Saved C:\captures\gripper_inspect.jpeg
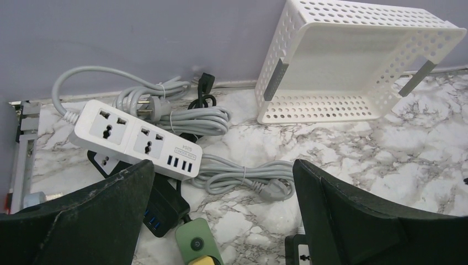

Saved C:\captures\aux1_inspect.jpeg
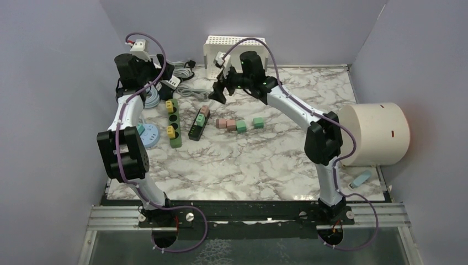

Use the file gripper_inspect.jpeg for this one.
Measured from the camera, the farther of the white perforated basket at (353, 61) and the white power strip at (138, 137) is the white perforated basket.
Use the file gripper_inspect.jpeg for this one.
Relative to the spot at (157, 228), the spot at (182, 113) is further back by 0.046 m.
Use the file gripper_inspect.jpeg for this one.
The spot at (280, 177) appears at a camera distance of 0.374 m.
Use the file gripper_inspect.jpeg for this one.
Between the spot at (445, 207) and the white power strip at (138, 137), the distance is 0.569 m.
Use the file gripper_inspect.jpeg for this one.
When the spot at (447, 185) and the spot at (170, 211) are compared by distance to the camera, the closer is the spot at (170, 211).
